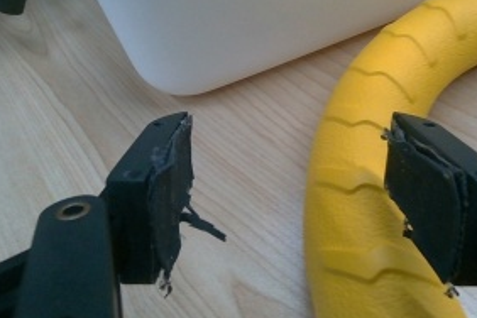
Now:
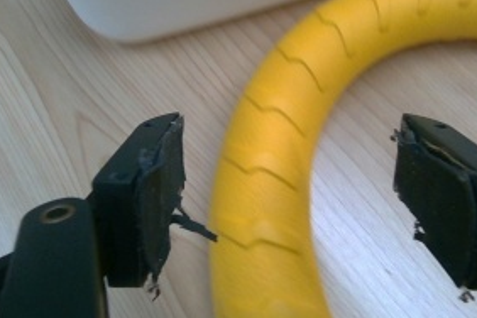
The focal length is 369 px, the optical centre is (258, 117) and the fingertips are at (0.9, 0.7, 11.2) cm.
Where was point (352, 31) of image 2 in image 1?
[429, 40]
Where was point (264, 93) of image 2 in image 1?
[350, 109]
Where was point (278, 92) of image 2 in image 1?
[364, 106]
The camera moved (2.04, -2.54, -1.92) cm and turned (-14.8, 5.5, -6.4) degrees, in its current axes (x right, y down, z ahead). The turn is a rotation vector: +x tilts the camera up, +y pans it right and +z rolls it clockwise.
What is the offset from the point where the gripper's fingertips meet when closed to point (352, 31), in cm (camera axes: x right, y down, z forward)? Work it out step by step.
Match in image 1: (429, 40)
Lens distortion: small
Without the rotation = (429, 40) rotated by (14.8, -5.5, 6.4) degrees = (413, -42)
Parallax in y = -42 - 31 = -73 px
Pixels from centre = -42 - 117 = -159 px
Depth = (focal length * move down - pixels from centre * move ahead) / parallax = (369 * (-2.54) - (-159) * (-1.92)) / (-73) = (-937.26 - 305.28) / (-73) = -1242.54 / (-73) = 17.0 cm
Right of the camera = (x - centre x) * depth / focal length = (352 - 258) * 17.0 / 369 = 4.3 cm
Down from the camera = (y - centre y) * depth / focal length = (31 - 117) * 17.0 / 369 = -4.0 cm
From the fingertips = (right, down, depth) - fingertips = (4.3, -4.0, 17.0) - (0.9, 0.7, 11.2) = (3.4, -4.7, 5.8) cm
Between the fingers? no
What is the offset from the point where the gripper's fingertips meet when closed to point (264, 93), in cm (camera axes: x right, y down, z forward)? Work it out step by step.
Match in image 1: (350, 109)
Lens distortion: small
Without the rotation = (350, 109) rotated by (14.8, -5.5, 6.4) degrees = (321, 21)
Parallax in y = 21 - 93 = -72 px
Pixels from centre = 21 - 117 = -96 px
Depth = (focal length * move down - pixels from centre * move ahead) / parallax = (369 * (-2.54) - (-96) * (-1.92)) / (-72) = (-937.26 - 184.32) / (-72) = -1121.58 / (-72) = 15.6 cm
Right of the camera = (x - centre x) * depth / focal length = (264 - 258) * 15.6 / 369 = 0.3 cm
Down from the camera = (y - centre y) * depth / focal length = (93 - 117) * 15.6 / 369 = -1.0 cm
From the fingertips = (right, down, depth) - fingertips = (0.3, -1.0, 15.6) - (0.9, 0.7, 11.2) = (-0.6, -1.7, 4.4) cm
Between the fingers? no
